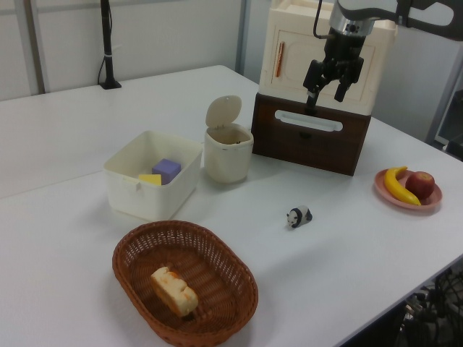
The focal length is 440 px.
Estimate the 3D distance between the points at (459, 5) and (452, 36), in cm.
4.2
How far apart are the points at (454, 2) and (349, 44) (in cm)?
28.2
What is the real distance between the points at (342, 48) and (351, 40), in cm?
2.2
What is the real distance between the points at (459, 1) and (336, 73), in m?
0.336
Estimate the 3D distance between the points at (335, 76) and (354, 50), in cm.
6.8
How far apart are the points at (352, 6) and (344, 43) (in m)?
0.160
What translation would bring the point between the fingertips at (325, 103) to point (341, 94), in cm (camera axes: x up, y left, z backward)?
2.2, -3.9, -1.1
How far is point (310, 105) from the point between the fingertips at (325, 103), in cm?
5.6
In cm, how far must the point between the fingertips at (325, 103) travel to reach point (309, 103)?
5.7
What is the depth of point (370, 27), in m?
0.866
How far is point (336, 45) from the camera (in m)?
0.890
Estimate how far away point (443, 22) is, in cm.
62.5
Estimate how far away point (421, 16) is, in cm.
64.6
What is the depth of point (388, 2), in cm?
67.7
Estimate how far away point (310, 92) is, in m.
0.950
